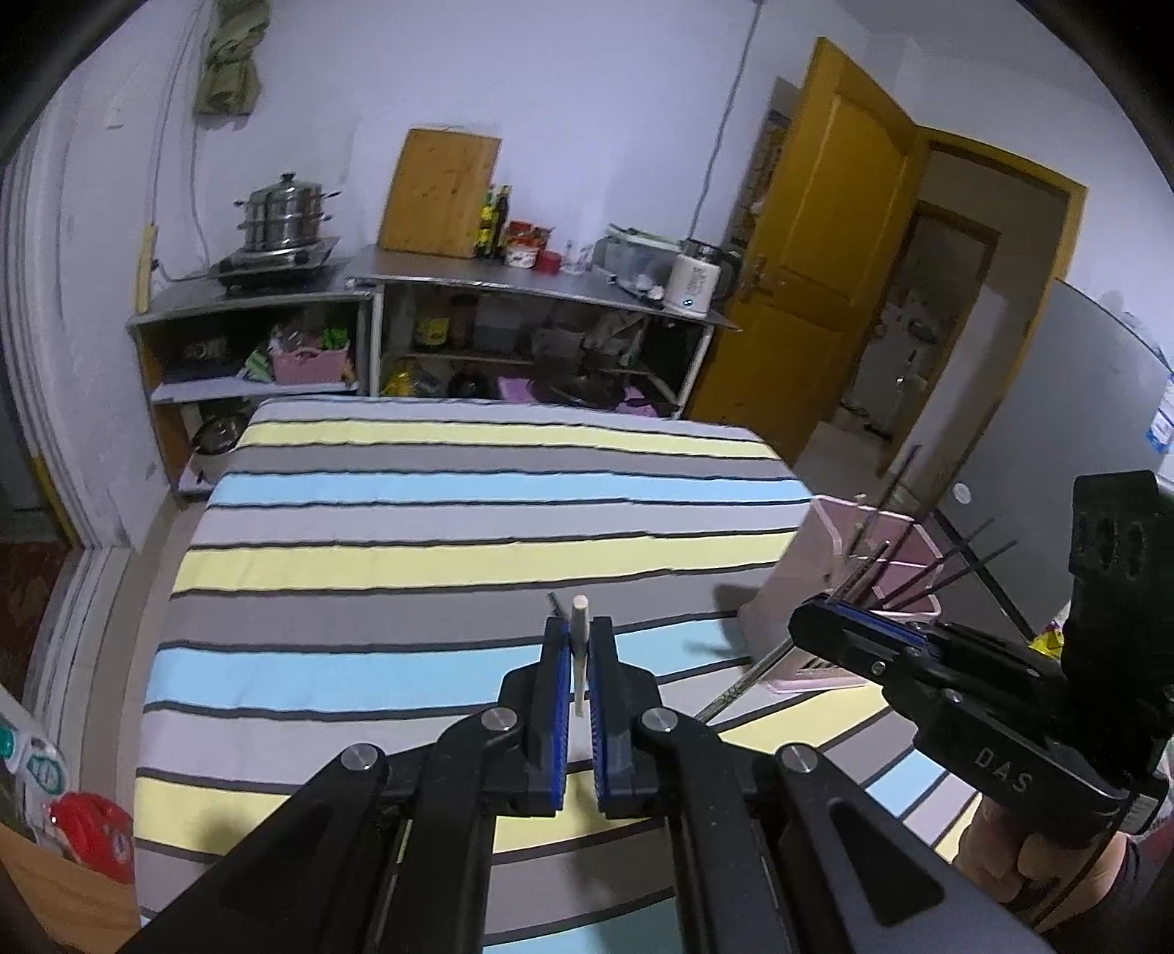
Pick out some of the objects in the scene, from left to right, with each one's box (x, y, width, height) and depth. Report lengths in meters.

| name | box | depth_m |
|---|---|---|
| pink plastic basket | [272, 347, 76, 38] | 0.976 |
| wooden cutting board | [379, 128, 121, 130] | 1.098 |
| clear plastic container | [473, 295, 50, 59] | 1.440 |
| red plastic object | [534, 249, 28, 25] | 1.331 |
| clear plastic container | [603, 225, 79, 66] | 1.344 |
| white electric kettle | [662, 238, 79, 80] | 1.188 |
| yellow wooden door | [690, 38, 237, 425] | 1.312 |

